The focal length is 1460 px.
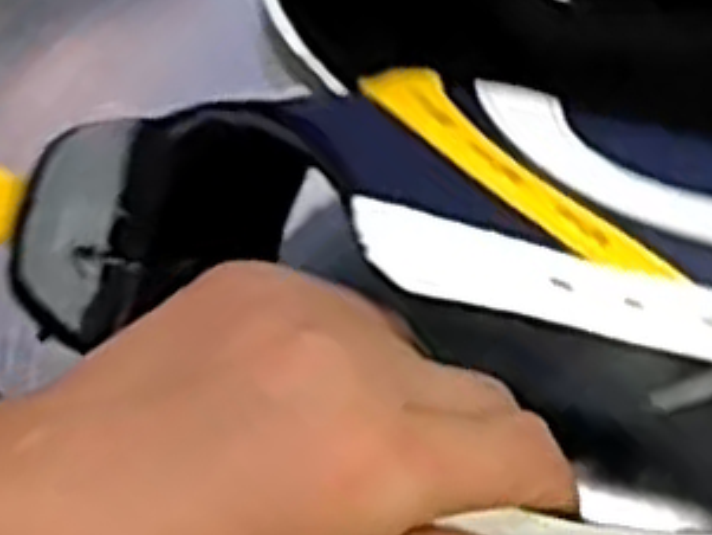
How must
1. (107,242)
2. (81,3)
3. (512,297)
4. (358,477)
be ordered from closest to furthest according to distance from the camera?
(358,477)
(512,297)
(107,242)
(81,3)

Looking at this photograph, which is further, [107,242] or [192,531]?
[107,242]

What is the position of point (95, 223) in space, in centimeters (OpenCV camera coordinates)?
(-6.0, -1.0, 34.4)

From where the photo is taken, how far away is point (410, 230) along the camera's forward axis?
0.318m

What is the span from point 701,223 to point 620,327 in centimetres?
4.3

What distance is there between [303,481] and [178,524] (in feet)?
0.085

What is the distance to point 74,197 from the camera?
1.107 feet

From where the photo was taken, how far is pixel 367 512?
0.908 feet

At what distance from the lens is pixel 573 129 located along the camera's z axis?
0.366m

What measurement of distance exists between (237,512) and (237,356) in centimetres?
3.2

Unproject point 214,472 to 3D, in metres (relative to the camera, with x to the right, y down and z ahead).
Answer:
(-0.027, 0.039, 0.279)

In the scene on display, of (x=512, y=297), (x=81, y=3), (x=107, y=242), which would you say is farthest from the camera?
(x=81, y=3)

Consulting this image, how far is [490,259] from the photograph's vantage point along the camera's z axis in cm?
31.8

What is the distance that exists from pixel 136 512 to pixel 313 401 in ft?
0.133

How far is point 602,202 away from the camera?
34.9 centimetres

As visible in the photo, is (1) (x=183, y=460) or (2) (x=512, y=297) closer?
(1) (x=183, y=460)

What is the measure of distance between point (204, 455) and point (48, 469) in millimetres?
32

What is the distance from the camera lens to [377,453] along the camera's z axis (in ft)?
0.904

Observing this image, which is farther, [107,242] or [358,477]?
[107,242]

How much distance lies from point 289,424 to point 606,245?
0.306 feet

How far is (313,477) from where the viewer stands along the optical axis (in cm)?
27.5

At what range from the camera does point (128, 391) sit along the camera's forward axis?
0.295 meters

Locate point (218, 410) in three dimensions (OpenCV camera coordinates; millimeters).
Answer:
(-27, 28, 283)
